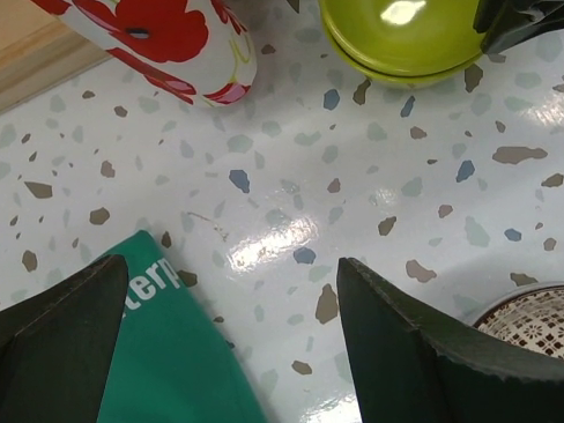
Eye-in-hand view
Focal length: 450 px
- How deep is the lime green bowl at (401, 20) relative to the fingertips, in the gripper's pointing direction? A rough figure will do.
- 20cm
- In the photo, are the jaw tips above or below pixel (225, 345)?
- above
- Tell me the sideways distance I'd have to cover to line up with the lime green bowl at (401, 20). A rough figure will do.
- right: 10cm
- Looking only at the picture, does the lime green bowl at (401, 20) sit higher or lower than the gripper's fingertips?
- higher
